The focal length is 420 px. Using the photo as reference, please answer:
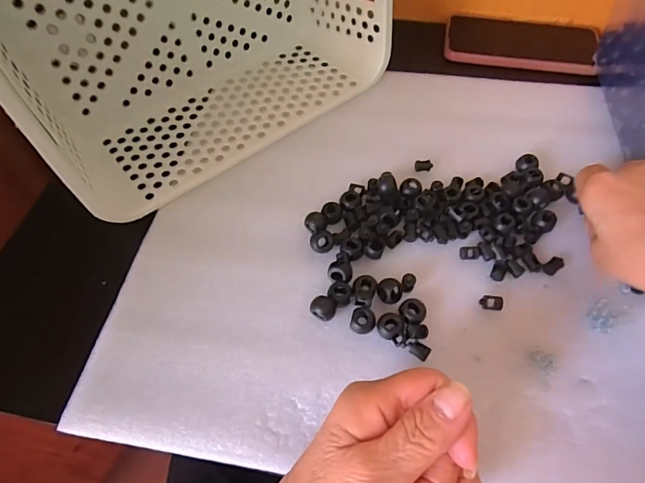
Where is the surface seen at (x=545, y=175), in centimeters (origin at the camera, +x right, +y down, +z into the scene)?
(18.5, -5.5, 34.6)

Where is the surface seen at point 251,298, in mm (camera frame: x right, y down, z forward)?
(-51, 41, 302)

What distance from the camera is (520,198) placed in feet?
1.074

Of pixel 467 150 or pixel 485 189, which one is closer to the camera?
pixel 485 189

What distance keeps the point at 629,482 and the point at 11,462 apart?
752 millimetres

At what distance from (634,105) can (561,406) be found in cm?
26.5

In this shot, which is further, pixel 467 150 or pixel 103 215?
pixel 467 150

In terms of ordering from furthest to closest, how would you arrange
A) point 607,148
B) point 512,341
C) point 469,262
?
1. point 607,148
2. point 469,262
3. point 512,341

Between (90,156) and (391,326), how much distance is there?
0.294 metres

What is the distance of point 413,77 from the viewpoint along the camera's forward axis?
1.385 feet

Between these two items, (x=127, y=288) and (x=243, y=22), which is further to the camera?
(x=243, y=22)

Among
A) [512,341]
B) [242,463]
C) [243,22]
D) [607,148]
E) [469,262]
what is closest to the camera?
[242,463]

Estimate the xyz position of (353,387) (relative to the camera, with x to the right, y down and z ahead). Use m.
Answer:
(0.016, 0.074, 0.211)

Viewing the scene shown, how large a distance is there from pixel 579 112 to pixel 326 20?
0.265 m

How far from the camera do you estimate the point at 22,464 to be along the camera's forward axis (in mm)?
630

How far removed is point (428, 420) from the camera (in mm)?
188

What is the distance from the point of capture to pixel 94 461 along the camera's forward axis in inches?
30.52

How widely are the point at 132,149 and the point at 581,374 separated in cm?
39.4

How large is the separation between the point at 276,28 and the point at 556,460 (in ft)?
1.459

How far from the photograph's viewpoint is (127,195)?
1.116 ft

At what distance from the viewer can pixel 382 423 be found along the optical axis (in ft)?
0.638

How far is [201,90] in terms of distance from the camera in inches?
16.58

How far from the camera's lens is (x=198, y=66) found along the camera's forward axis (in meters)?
0.411
